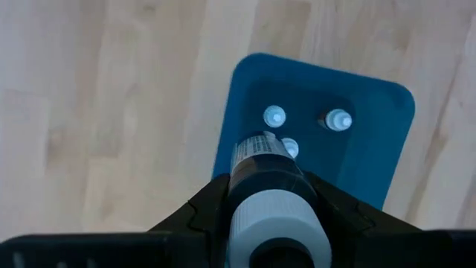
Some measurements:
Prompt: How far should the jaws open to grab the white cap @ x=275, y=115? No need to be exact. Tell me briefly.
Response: The width of the white cap @ x=275, y=115 is 2 centimetres.

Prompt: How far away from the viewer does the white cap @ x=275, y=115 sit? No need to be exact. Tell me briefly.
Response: In camera coordinates, the white cap @ x=275, y=115 has a depth of 22 centimetres.

